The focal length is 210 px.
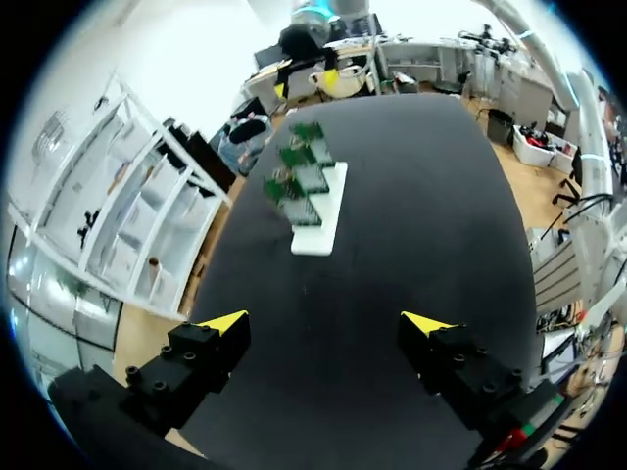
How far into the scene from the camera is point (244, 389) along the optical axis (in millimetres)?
268

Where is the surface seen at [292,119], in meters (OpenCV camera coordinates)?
(-0.119, -0.463, 0.698)

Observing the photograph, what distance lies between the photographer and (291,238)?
1.318ft

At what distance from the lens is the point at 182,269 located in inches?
53.05

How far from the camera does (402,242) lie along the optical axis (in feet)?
1.06

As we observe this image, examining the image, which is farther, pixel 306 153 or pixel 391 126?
pixel 391 126

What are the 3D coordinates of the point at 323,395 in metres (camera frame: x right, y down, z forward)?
(0.001, 0.227, 0.238)

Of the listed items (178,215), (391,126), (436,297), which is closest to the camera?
(436,297)

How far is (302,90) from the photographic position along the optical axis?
2.63 m

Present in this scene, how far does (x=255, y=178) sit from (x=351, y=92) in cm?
159.8

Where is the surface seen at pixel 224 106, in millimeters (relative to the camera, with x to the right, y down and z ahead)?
(-1273, -1728, 2040)

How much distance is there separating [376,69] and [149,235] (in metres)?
2.73

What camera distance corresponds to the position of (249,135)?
1373mm

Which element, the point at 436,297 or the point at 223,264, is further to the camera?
the point at 223,264

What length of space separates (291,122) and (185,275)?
1346mm

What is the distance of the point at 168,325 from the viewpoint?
1.34m

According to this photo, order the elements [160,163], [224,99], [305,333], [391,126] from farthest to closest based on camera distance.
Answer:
[224,99], [160,163], [391,126], [305,333]

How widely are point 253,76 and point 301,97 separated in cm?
89.0

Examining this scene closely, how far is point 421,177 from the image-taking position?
37.7 cm

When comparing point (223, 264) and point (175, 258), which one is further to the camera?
point (175, 258)

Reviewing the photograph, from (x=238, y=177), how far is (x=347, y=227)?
203.7cm

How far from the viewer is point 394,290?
290mm

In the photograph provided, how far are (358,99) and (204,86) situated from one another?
229.8cm
